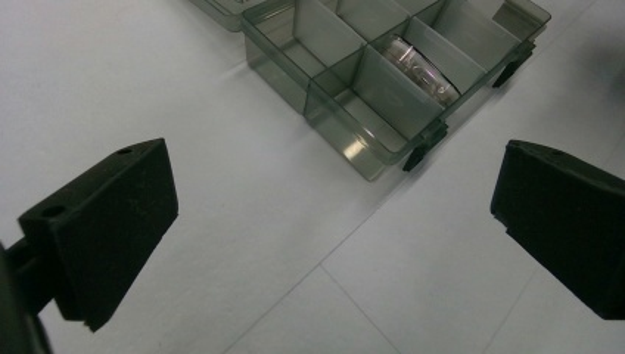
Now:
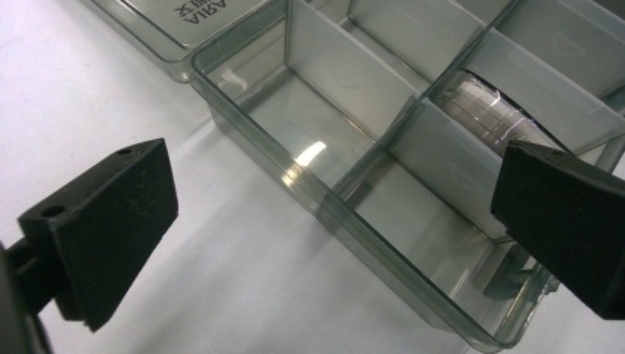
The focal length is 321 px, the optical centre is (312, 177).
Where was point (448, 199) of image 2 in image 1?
[387, 119]
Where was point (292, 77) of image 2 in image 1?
[297, 43]
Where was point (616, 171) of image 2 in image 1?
[501, 121]
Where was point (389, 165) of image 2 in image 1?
[353, 97]
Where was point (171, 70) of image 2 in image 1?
[228, 23]
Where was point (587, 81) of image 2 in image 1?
[483, 63]
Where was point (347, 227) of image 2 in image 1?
[318, 101]
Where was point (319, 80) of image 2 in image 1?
[313, 44]
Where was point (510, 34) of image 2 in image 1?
[439, 32]
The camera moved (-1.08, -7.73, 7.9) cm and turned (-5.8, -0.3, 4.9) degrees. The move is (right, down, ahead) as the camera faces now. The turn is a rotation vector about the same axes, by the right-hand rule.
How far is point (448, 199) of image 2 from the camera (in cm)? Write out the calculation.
Match in image 1: (387, 119)
Lens distortion: small
With the camera's turn undone = (387, 119) rotated by (5.8, 0.3, -4.9) degrees = (384, 78)
Disparity in y = 78 - 199 = -121 px
Pixels from centre = 78 - 177 = -99 px
Depth = (focal length × move down - pixels from centre × move ahead) / disparity = (321 × (-7.73) - (-99) × 7.9) / (-121) = (-2481.33 - (-782.1)) / (-121) = -1699.23 / (-121) = 14.0 cm
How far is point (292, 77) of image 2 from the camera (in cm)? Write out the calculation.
Match in image 1: (297, 43)
Lens distortion: small
With the camera's turn undone = (297, 43) rotated by (5.8, 0.3, -4.9) degrees = (285, 5)
Disparity in y = 5 - 77 = -72 px
Pixels from centre = 5 - 177 = -172 px
Depth = (focal length × move down - pixels from centre × move ahead) / disparity = (321 × (-7.73) - (-172) × 7.9) / (-72) = (-2481.33 - (-1358.8)) / (-72) = -1122.53 / (-72) = 15.6 cm
